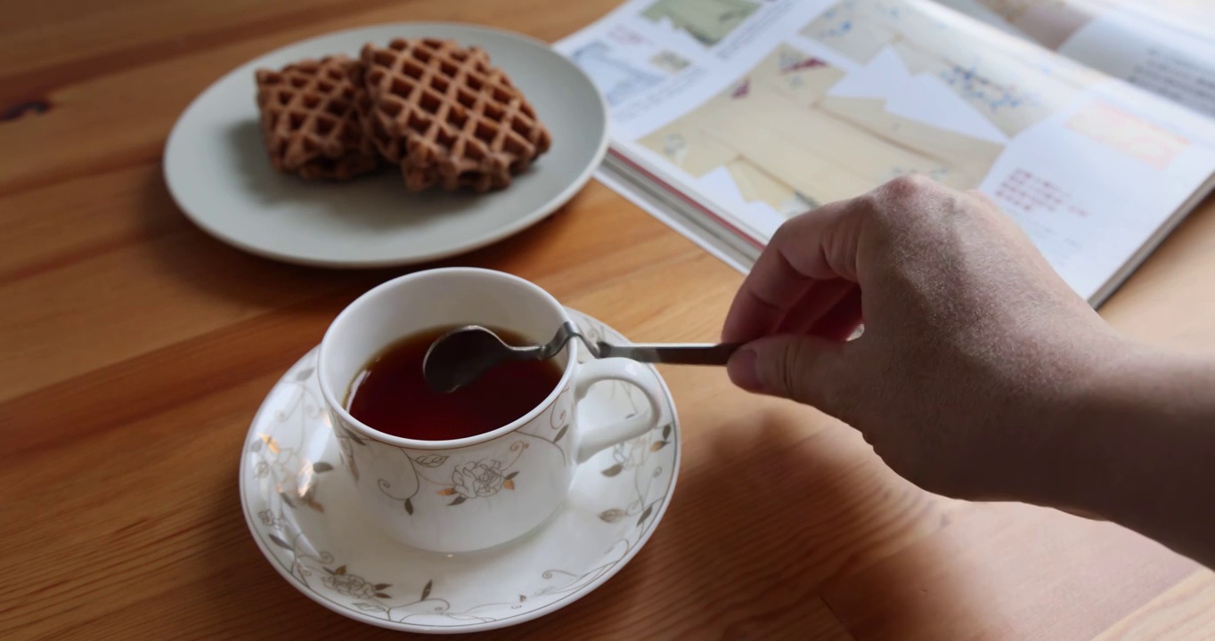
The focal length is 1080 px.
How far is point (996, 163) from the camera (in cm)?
48.0
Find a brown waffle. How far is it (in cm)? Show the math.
Location: (450, 116)
Endpoints: (362, 60), (530, 164)
Apparent span = √((530 - 362)² + (164 - 60)²) = 198 px
Real span ≈ 8.7 cm
Distance = focal length × real span / apparent span = 1080 × 8.7 / 198 = 47.5 cm
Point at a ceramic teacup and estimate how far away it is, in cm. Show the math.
Location: (491, 459)
Endpoints: (326, 333), (574, 474)
Apparent span = √((574 - 326)² + (474 - 333)²) = 285 px
Real span ≈ 8.7 cm
Distance = focal length × real span / apparent span = 1080 × 8.7 / 285 = 33.0 cm
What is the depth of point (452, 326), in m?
0.37
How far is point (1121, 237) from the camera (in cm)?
43.6
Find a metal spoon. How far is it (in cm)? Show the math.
Location: (493, 350)
Endpoints: (421, 362), (735, 347)
Apparent span = √((735 - 421)² + (362 - 347)²) = 314 px
Real span ≈ 10.5 cm
Distance = focal length × real span / apparent span = 1080 × 10.5 / 314 = 36.1 cm
